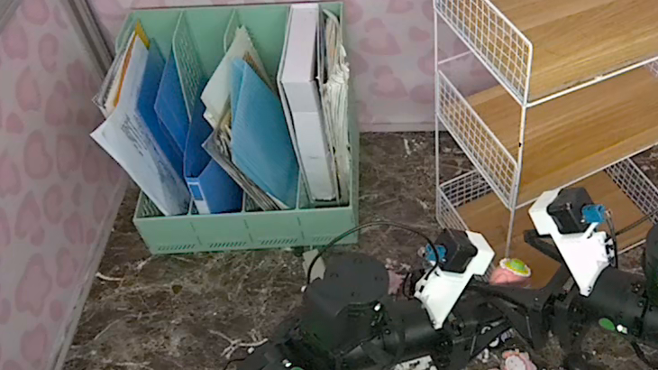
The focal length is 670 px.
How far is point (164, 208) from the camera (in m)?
1.003
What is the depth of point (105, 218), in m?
1.170
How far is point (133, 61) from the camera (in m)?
0.972
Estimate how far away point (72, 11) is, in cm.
103.7
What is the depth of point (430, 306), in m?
0.651
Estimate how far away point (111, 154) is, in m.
0.903
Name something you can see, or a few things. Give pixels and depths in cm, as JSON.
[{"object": "papers and folders", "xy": [253, 139], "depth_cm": 95.7}, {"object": "mint green file organizer", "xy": [264, 227], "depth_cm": 103.1}]
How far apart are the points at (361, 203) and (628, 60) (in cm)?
54.7
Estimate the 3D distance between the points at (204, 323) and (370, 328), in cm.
49.4
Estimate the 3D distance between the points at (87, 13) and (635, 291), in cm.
92.5
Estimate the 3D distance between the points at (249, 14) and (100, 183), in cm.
40.5
